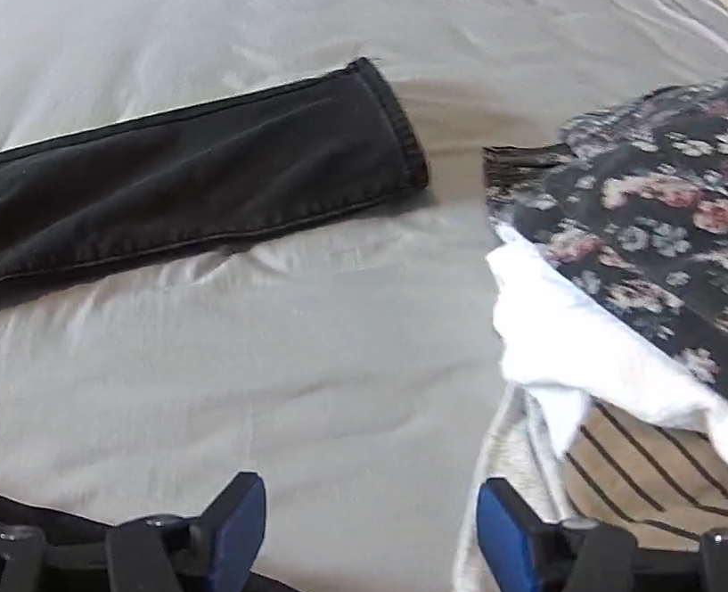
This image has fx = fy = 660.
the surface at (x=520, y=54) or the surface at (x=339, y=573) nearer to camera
the surface at (x=339, y=573)

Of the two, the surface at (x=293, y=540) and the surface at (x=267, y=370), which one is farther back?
the surface at (x=267, y=370)

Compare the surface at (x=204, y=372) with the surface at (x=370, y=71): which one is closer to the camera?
the surface at (x=204, y=372)

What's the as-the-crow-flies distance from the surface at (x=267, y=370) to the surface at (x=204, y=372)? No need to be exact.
~36 millimeters

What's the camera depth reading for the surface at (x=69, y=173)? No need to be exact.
~464 millimeters

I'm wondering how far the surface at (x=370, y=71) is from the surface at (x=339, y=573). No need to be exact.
~377 millimeters

